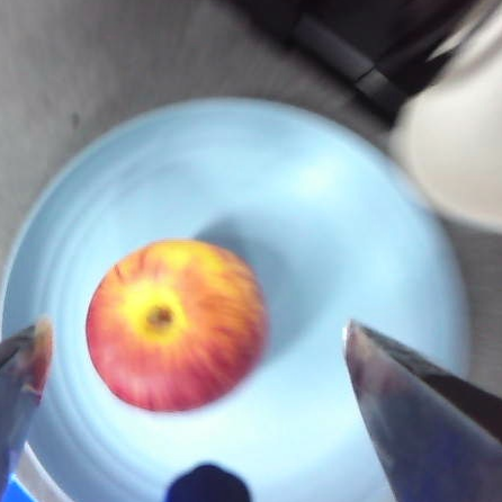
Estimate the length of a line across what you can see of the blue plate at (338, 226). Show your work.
Actual size ≈ 21.6 cm
Edge pixels: (0, 303), (466, 303)
Size in the image = 466 - 0 = 466 px
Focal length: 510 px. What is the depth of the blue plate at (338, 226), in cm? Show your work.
Depth = focal length × actual size / size in the image = 510 × 21.6 / 466 = 23.6 cm
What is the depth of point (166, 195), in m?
0.249
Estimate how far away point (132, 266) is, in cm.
19.0
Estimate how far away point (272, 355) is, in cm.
23.8
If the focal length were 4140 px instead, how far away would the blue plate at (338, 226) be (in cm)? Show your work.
Depth = focal length × actual size / size in the image = 4140 × 21.6 / 466 = 191.9 cm
